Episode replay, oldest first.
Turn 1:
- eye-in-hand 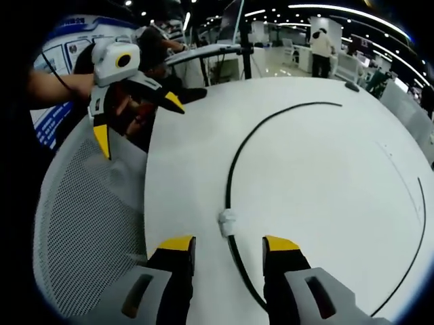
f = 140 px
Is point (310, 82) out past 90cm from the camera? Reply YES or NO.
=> NO
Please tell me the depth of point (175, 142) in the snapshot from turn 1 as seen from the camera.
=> Seen from the camera, point (175, 142) in the snapshot from turn 1 lies at a depth of 28.8cm.
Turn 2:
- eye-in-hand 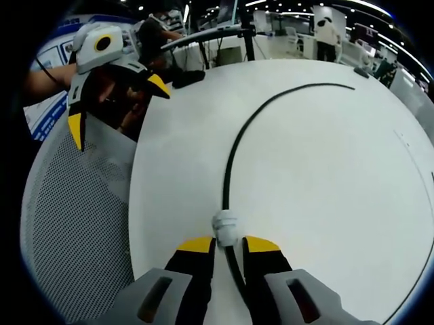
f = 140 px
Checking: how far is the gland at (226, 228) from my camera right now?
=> Seen from the camera, the gland at (226, 228) lies at a depth of 11.5cm.
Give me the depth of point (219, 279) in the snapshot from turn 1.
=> Point (219, 279) in the snapshot from turn 1 is at a depth of 13.1cm.
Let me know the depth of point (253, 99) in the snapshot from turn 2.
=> Point (253, 99) in the snapshot from turn 2 sits 24.7cm from the camera.
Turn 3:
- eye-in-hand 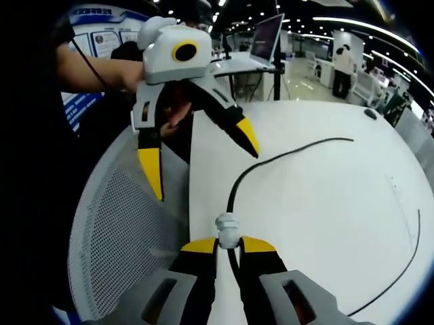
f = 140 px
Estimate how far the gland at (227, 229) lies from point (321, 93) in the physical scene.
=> The real-world distance between point (321, 93) and the gland at (227, 229) is approximately 374.2cm.
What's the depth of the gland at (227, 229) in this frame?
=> Measured from the camera, the gland at (227, 229) is 11.6cm away.
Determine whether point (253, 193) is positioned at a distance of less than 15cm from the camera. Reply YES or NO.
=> NO
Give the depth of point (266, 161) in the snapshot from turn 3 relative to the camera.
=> The range from the camera to point (266, 161) in the snapshot from turn 3 is 31.3cm.
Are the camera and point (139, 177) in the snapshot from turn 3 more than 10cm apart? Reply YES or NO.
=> YES
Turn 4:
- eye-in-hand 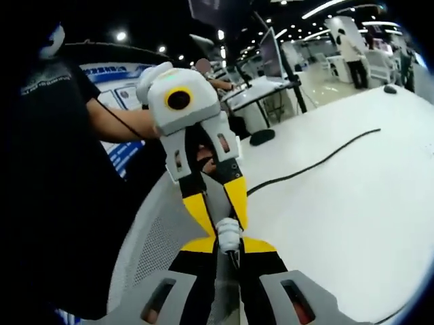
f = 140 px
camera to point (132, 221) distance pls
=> From the viewpoint of this photo, point (132, 221) is 20.4cm away.
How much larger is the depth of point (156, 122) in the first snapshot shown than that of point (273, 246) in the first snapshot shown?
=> Seen from the camera, point (156, 122) in the first snapshot shown lies further off than point (273, 246) in the first snapshot shown by about 28.1cm.
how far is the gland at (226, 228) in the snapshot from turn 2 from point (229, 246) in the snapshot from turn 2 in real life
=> The distance separating point (229, 246) in the snapshot from turn 2 and the gland at (226, 228) in the snapshot from turn 2 is roughly 2.1cm.
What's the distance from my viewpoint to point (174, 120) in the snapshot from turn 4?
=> The depth at point (174, 120) in the snapshot from turn 4 is 14.1cm.
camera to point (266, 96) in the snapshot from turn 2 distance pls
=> The depth of point (266, 96) in the snapshot from turn 2 is 24.7cm.
